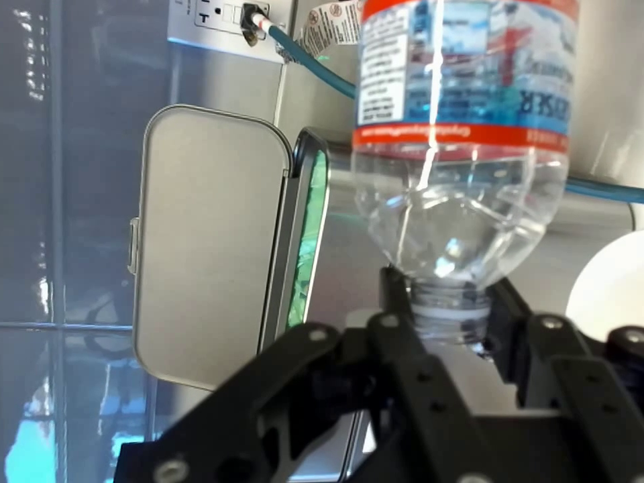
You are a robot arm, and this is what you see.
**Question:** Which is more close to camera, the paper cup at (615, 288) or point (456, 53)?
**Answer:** point (456, 53)

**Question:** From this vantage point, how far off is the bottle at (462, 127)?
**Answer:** around 13.4 cm

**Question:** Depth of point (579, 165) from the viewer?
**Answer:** around 36.3 cm

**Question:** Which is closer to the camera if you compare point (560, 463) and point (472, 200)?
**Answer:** point (560, 463)

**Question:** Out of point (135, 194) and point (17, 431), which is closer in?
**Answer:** point (135, 194)

